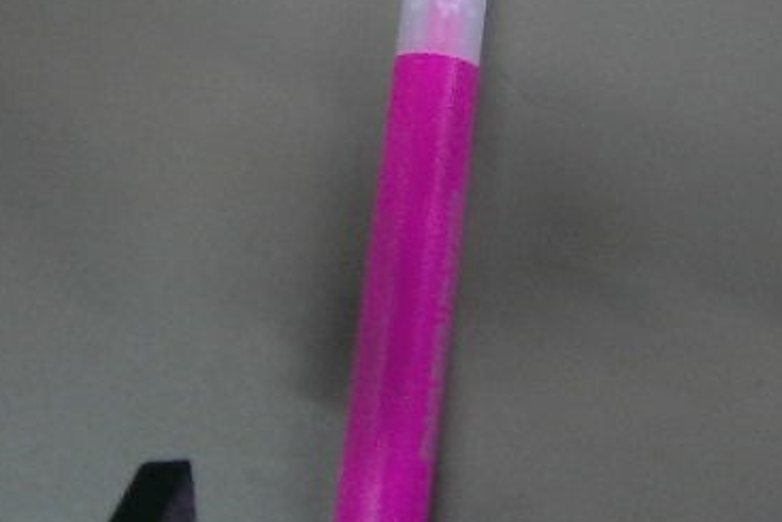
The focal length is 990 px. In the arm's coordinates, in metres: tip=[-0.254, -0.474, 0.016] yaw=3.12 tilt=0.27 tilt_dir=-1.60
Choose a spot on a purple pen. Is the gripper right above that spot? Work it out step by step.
Purple pen: pixel (427, 139)
Going straight down, the gripper lands at: (482, 461)
Error right in the picture ≈ -0.008 m
Error up in the picture ≈ 0.057 m
Picture right, in the arm's axes = (cos(yaw), sin(yaw)) = (cos(3.12), sin(3.12)) = (-1.000, 0.022)
Picture up, in the arm's axes = (-sin(yaw), cos(yaw)) = (-0.022, -1.000)
Move = error right × picture right + error up × picture up = -0.008 × (-1.000, 0.022) + 0.057 × (-0.022, -1.000) = (0.007, -0.057) m
Goal = tip + move = (-0.254, -0.474) + (0.007, -0.057) = (-0.247, -0.531) m
Distance to move = √(0.007² + (-0.057)²) = 0.057 m
Lined up (within 0.02 m)? 0.057 ≥ 0.02, so no
